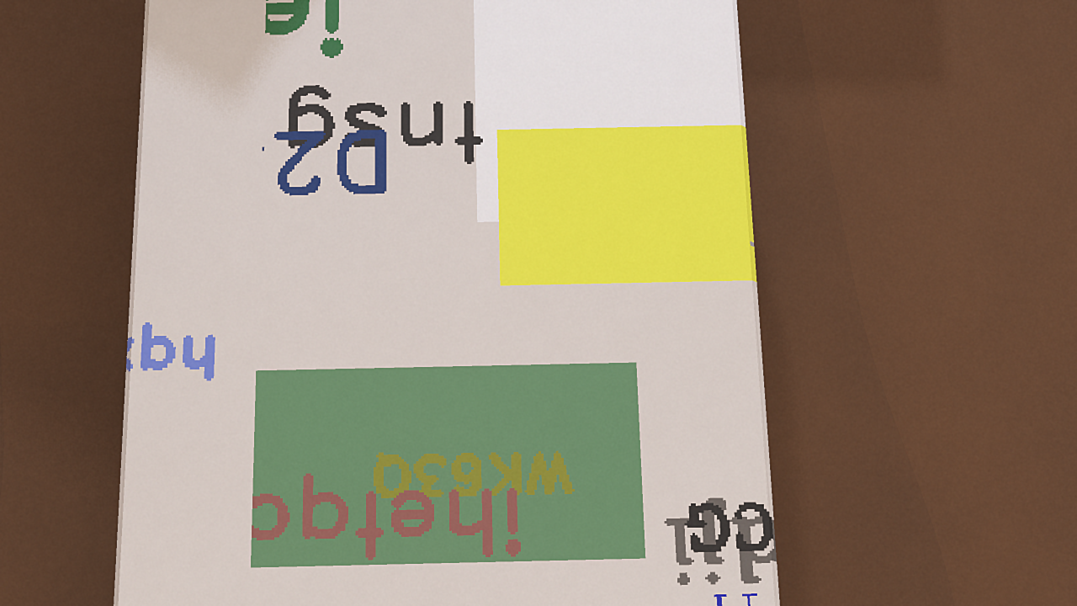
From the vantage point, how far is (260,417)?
298 mm

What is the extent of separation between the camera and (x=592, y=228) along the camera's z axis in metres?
0.309

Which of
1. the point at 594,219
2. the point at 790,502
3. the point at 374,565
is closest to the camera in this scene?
the point at 374,565

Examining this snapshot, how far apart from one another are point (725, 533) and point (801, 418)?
0.174ft

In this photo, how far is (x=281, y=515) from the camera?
0.292 metres

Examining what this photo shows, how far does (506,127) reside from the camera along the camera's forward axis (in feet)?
1.036

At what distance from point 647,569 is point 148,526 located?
7.3cm

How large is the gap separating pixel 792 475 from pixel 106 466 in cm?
11.5

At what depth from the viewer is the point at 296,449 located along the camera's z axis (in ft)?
0.971

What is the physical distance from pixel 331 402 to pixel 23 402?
0.070m

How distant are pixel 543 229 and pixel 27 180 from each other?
103 mm

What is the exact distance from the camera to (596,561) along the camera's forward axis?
29.0 centimetres

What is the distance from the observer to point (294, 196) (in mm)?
311

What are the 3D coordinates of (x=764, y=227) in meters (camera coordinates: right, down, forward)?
(0.040, -0.013, 0.353)

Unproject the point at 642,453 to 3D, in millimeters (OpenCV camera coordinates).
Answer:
(15, 22, 296)

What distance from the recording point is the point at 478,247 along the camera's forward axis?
1.011 feet

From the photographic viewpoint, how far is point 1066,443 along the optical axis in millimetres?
339

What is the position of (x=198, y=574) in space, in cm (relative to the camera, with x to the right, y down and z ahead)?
(-4.9, 3.9, 28.9)

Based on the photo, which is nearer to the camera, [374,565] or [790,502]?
[374,565]

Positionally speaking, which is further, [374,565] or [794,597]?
[794,597]

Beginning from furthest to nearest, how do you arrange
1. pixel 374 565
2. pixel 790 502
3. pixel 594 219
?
pixel 790 502, pixel 594 219, pixel 374 565

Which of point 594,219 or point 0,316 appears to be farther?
point 0,316
